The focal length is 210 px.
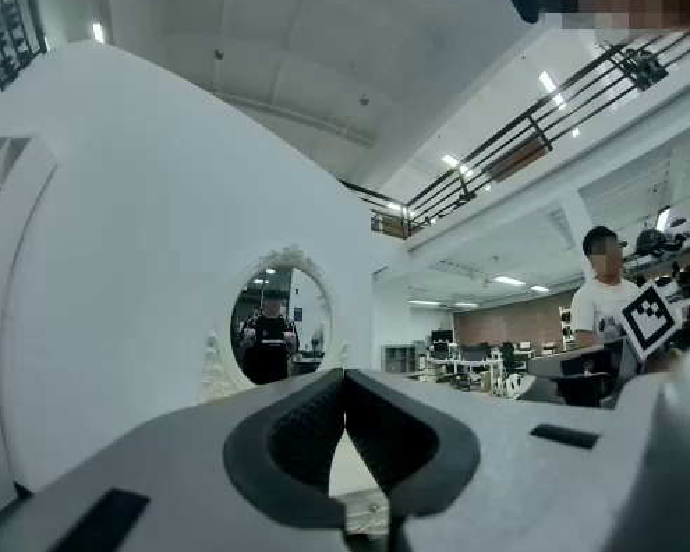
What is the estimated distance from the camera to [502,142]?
2505mm

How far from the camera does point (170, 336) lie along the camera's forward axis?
683 millimetres

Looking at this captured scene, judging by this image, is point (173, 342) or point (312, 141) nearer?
point (173, 342)

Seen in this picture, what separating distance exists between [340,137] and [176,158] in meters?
4.733

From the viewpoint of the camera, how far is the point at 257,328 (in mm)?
882

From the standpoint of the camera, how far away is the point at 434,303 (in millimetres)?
5465

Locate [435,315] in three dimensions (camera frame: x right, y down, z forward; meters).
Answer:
(2.665, 1.179, 5.910)

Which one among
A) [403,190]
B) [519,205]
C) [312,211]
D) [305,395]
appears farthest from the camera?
[403,190]

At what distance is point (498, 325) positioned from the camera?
5.810 meters

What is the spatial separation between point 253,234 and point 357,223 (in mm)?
620

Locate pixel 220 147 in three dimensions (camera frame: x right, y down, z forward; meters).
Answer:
(-0.696, -0.726, 0.961)

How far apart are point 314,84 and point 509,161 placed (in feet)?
12.805

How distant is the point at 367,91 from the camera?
3.405 m

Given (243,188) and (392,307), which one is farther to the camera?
(392,307)

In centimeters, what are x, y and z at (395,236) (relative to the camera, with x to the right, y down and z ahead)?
(91.1, -71.8, 371.9)

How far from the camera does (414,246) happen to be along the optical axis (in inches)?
136.32

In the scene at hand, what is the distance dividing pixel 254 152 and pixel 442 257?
3.075 m

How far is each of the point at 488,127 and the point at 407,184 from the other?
2.489 m

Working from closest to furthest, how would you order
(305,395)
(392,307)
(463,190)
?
(305,395) → (463,190) → (392,307)

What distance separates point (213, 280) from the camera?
31.74 inches

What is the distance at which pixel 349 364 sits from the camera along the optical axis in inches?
38.24

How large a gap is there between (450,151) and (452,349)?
5360 mm

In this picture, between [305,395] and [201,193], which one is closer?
[305,395]
